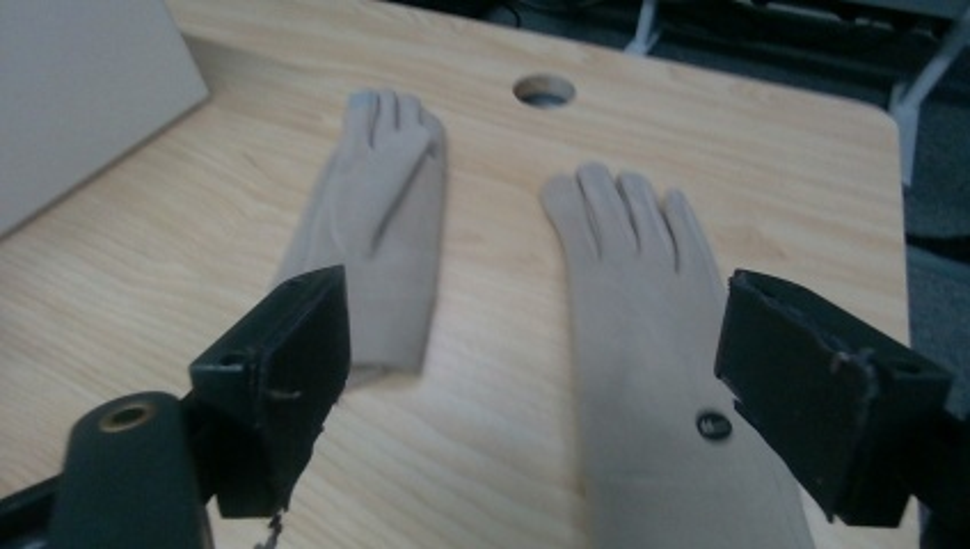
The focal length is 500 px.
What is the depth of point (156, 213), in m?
0.314
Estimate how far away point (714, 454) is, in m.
0.205
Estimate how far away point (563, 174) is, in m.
0.323
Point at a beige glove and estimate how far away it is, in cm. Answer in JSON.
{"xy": [369, 229], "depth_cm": 28.0}
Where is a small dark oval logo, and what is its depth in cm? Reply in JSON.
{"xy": [712, 422], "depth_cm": 21.3}
